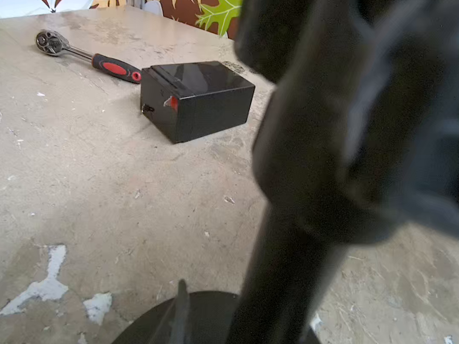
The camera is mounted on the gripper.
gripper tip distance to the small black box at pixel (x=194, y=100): 19.1cm
